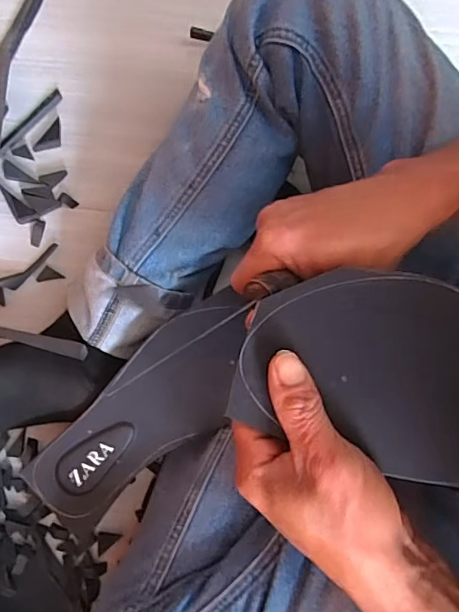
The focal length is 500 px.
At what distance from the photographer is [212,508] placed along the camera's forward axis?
390 millimetres

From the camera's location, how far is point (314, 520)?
240 mm

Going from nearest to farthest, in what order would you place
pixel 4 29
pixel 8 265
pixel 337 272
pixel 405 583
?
pixel 405 583 → pixel 337 272 → pixel 8 265 → pixel 4 29

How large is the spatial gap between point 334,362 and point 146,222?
23.6cm

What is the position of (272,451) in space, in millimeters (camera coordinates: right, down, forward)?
(20, 76, 265)

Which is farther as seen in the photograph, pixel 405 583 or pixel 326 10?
pixel 326 10

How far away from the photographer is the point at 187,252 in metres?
0.447

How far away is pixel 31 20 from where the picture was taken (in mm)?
570

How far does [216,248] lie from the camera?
0.459m

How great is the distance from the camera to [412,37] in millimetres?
409

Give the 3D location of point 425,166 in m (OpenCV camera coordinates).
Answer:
(0.105, -0.077, 0.295)

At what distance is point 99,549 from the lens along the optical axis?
45.6 cm

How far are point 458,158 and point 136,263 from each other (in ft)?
0.840

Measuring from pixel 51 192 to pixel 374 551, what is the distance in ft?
1.490

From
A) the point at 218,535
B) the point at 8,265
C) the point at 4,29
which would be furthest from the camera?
the point at 4,29

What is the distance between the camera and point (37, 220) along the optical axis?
0.517 metres

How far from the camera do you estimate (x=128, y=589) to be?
37.0 centimetres

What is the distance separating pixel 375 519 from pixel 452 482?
5.0cm

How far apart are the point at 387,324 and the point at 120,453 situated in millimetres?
265

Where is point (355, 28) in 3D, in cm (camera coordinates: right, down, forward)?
(8.9, -20.6, 39.2)

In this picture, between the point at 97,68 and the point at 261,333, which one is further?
the point at 97,68

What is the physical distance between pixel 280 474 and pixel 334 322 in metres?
0.083

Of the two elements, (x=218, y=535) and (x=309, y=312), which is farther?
(x=218, y=535)
